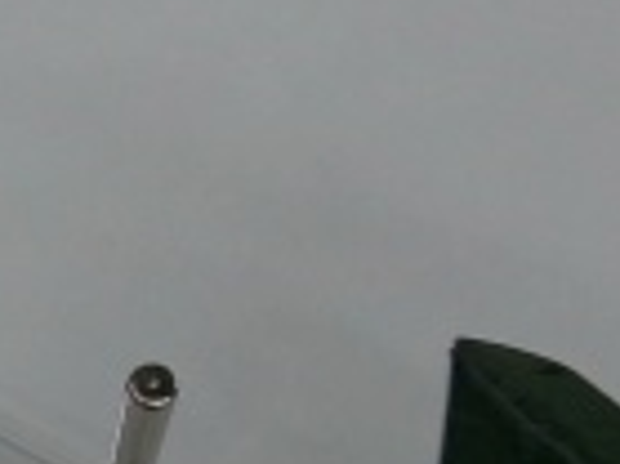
* **more remote of the spot at pixel column 149, row 91 and the spot at pixel column 314, row 327:** the spot at pixel column 149, row 91
* **depth of the spot at pixel column 207, row 354:** 7.4 inches
* **camera range to the spot at pixel column 243, row 341:** 7.6 inches
